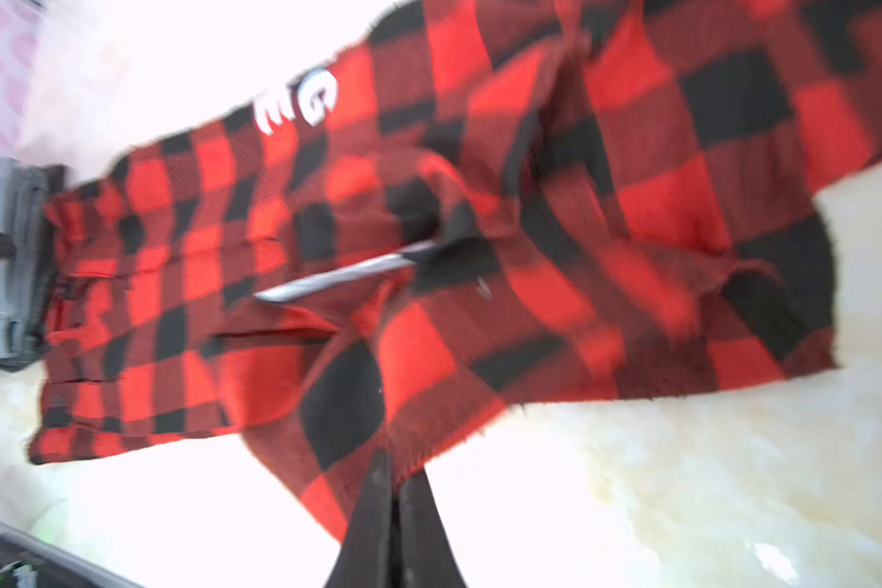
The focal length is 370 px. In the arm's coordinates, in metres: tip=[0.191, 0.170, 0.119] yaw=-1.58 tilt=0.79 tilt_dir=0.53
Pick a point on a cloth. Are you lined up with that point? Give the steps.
Cloth: pixel (599, 118)
Going straight down, the gripper lands at: (491, 399)
Gap right in the image ≈ 0.064 m
Gap up in the image ≈ 0.129 m
Image right, in the arm's axes = (cos(yaw), sin(yaw)) = (cos(-1.58), sin(-1.58)) = (-0.009, -1.000)
Image up, in the arm's axes = (-sin(yaw), cos(yaw)) = (1.000, -0.009)
Move = gap right × image right + gap up × image up = 0.064 × (-0.009, -1.000) + 0.129 × (1.000, -0.009) = (0.128, -0.065) m
Goal = tip + move = (0.191, 0.170) + (0.128, -0.065) = (0.319, 0.105) m
Length of the move = √(0.128² + (-0.065)²) = 0.144 m
Lined up (within 0.02 m)? 0.144 ≥ 0.02, so no
